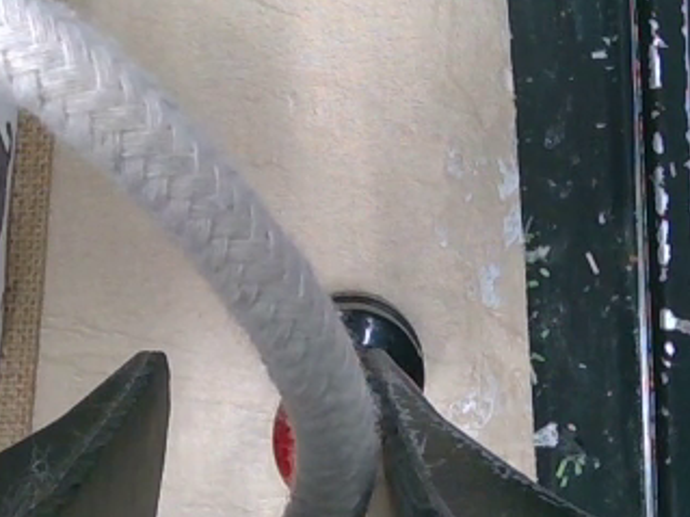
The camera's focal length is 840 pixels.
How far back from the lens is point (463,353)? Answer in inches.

10.0 inches

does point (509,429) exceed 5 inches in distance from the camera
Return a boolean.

true

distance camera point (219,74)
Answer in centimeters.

24.1 centimeters

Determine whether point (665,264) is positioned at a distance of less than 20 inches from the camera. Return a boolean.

true

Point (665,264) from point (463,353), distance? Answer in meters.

0.064 meters

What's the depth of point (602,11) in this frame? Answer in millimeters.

256 millimeters

